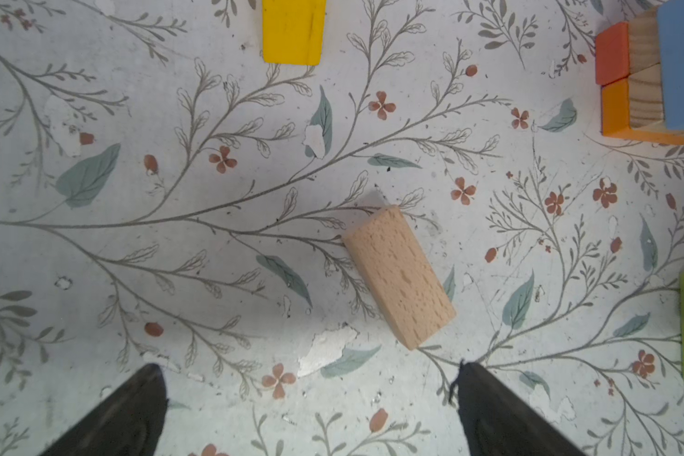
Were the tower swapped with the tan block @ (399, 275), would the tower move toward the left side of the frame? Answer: Yes.
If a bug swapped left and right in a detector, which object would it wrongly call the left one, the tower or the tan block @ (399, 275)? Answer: The tower.
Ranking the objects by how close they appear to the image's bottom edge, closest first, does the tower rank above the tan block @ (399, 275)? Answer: No.
